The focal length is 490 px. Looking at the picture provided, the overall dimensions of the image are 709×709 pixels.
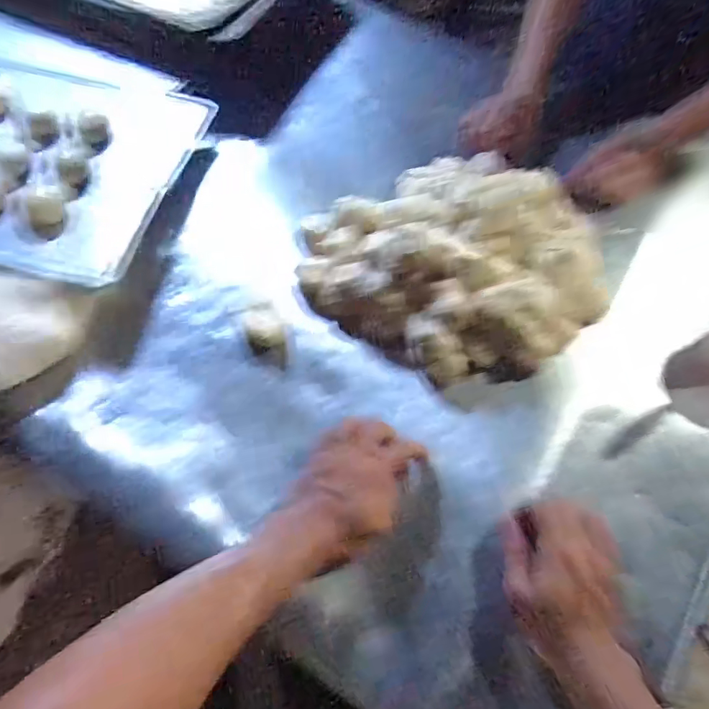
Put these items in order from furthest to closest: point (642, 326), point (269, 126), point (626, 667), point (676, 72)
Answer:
point (642, 326), point (269, 126), point (676, 72), point (626, 667)

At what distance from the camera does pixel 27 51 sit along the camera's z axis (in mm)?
676

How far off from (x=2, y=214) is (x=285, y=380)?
37.3cm

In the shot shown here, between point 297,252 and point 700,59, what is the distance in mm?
536

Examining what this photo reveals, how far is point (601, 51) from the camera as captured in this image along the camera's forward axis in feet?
2.02

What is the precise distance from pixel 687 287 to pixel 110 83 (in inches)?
40.33

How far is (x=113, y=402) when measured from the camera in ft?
1.74

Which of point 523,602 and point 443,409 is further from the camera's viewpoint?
point 443,409

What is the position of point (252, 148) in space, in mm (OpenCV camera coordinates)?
(-146, -295, 699)

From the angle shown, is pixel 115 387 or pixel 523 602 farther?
pixel 115 387

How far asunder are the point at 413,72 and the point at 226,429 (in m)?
0.59

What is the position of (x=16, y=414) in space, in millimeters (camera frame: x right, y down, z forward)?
(-340, 60, 491)

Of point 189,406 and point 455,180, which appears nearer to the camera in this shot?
point 189,406

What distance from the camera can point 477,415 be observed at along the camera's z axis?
1.783ft

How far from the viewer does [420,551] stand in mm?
473

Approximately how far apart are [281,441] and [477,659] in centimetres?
28.5

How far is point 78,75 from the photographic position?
67.7cm

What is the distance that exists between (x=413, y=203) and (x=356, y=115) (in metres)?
0.26

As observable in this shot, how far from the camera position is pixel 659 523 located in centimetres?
49.8

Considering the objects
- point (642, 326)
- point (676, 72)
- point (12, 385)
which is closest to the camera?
point (12, 385)

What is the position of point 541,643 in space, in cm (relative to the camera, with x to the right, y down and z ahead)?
(15.2, 23.5, 39.7)

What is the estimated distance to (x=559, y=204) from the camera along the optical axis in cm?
63.7

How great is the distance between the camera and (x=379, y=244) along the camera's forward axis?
1.784 ft
